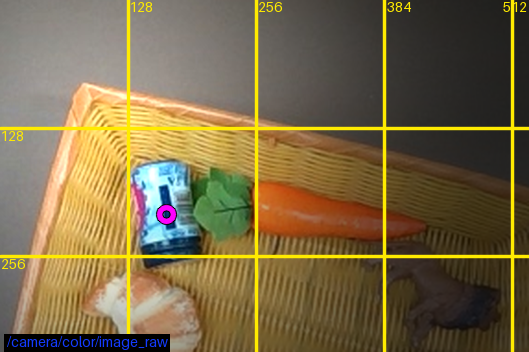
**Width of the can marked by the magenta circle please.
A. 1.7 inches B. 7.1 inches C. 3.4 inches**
A.

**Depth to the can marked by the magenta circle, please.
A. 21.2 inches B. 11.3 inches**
A.

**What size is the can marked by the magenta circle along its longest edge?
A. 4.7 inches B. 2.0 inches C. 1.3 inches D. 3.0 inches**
D.

